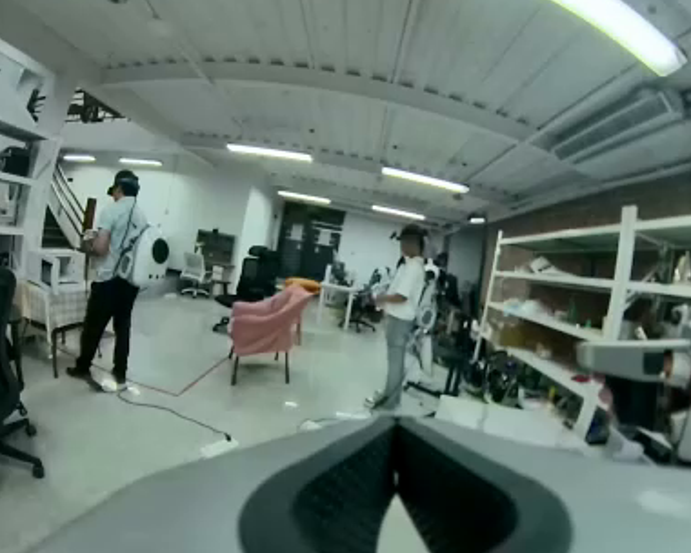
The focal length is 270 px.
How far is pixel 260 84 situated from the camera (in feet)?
7.683

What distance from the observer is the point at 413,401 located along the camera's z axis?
8.194 ft

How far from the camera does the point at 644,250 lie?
61.03 inches

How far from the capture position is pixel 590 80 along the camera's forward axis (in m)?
1.363

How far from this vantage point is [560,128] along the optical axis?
6.724 ft

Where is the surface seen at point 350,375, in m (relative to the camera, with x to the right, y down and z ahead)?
(0.033, 1.104, 2.952)

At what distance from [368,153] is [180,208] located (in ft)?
11.932

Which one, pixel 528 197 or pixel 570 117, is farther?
pixel 528 197

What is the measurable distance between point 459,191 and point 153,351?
4627 mm

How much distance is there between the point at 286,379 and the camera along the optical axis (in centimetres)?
254.5

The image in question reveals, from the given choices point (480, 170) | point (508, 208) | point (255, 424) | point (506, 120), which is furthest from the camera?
point (508, 208)

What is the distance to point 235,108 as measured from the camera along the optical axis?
10.902ft

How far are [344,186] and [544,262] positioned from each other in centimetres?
376.5

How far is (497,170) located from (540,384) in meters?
3.019

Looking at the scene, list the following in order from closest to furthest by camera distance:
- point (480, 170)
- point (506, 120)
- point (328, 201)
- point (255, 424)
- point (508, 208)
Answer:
1. point (255, 424)
2. point (506, 120)
3. point (480, 170)
4. point (508, 208)
5. point (328, 201)

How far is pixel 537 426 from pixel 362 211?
4.502 m

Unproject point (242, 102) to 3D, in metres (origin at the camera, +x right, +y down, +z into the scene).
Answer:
(-1.368, -2.204, 3.171)

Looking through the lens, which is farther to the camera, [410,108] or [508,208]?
[508,208]

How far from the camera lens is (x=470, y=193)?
14.112 ft

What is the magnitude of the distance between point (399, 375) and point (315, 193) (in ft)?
12.843

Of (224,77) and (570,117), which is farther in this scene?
(224,77)

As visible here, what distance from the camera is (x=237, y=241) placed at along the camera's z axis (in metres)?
4.887

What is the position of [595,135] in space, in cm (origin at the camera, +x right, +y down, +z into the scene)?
(221.3, -133.7, 171.7)
